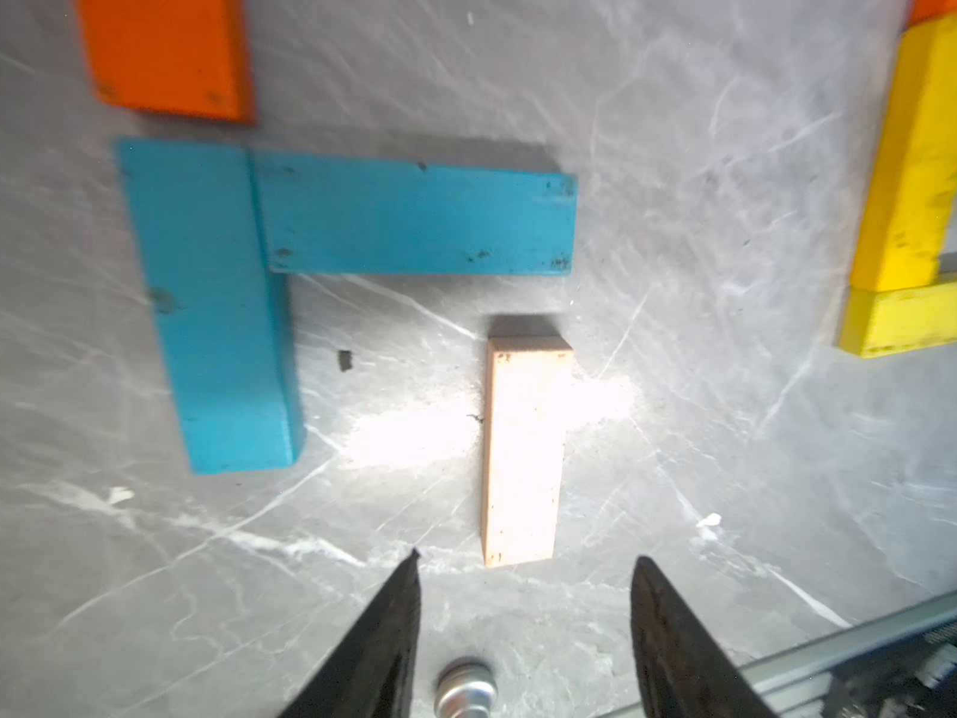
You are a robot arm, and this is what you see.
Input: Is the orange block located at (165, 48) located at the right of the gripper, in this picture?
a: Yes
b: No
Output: b
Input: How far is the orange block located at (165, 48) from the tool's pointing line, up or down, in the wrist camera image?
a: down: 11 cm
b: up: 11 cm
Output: b
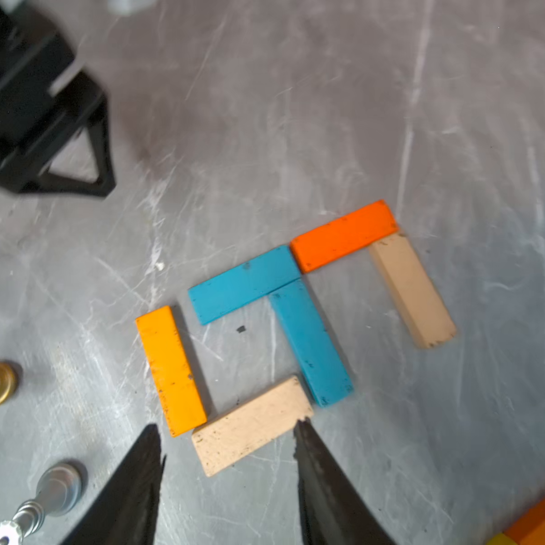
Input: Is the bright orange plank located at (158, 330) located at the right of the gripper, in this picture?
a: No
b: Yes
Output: a
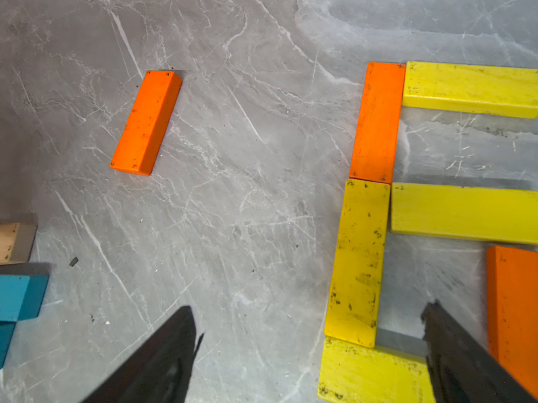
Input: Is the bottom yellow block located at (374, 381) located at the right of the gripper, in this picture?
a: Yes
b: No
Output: a
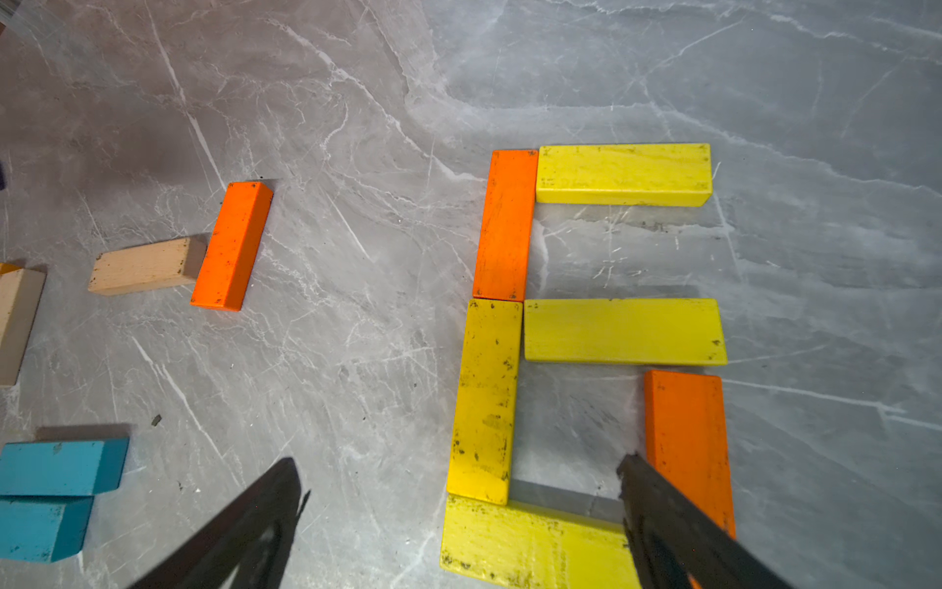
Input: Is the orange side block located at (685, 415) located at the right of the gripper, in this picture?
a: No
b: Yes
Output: b
